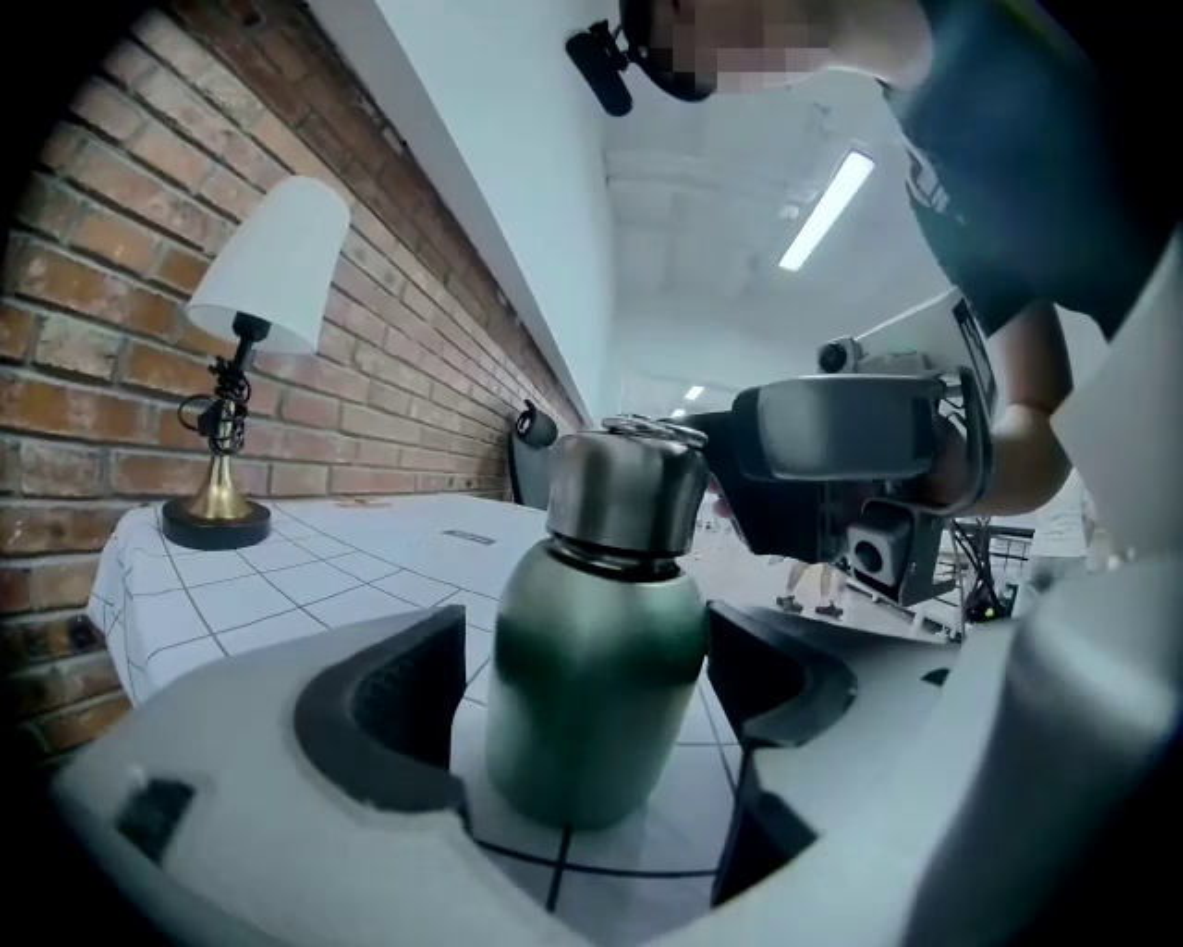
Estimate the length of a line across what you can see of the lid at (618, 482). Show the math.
Physical size ≈ 4.9 cm
Edges: (551, 471), (701, 496)
Size in pixels = √((701 - 551)² + (496 - 471)²) = 152 px
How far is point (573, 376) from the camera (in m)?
1.633
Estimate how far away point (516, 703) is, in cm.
7.7
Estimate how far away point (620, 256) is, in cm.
248.9
